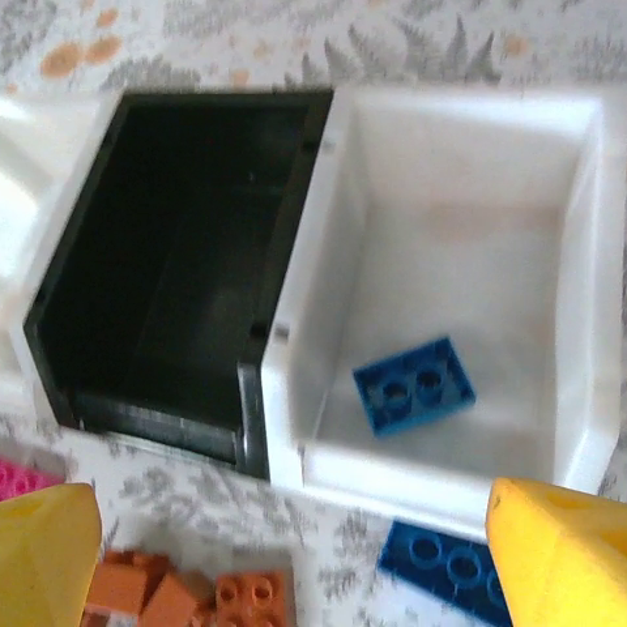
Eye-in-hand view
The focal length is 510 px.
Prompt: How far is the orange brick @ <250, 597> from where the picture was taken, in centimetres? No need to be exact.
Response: 22 centimetres.

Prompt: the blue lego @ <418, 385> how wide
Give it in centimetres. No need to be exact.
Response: 3 centimetres.

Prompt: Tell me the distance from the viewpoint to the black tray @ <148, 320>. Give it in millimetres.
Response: 309 millimetres.

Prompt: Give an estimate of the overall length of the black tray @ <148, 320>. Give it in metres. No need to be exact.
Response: 0.17 metres.

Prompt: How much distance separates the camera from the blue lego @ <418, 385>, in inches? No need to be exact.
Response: 9 inches.

